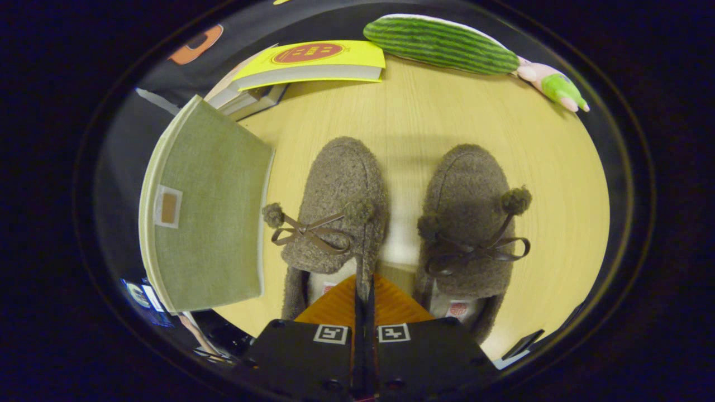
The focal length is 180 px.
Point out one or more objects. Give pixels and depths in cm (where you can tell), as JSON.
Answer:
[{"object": "green fabric storage box", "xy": [209, 212], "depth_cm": 14.9}, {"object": "green striped plush", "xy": [441, 43]}, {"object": "wooden table", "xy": [425, 129], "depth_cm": 20.8}]

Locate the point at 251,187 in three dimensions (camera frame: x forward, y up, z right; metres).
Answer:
(0.216, 0.033, -0.154)

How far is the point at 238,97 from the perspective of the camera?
22.3 cm

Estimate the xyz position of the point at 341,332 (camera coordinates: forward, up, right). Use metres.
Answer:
(0.064, -0.064, -0.010)

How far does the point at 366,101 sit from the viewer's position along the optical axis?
239 millimetres

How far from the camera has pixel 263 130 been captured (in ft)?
0.941

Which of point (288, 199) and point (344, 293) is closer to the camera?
point (344, 293)

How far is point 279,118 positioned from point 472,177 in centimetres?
33.9

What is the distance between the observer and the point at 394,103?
0.745ft

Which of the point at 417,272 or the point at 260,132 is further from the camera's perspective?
the point at 260,132

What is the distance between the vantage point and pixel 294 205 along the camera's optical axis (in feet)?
0.770

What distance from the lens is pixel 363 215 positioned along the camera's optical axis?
0.441 ft

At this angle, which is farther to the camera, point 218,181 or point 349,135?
point 349,135

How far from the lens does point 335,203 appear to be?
144mm

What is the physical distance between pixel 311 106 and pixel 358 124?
115mm

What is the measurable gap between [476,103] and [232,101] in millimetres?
441

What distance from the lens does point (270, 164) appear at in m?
0.255

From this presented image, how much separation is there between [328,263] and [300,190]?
5.71 inches
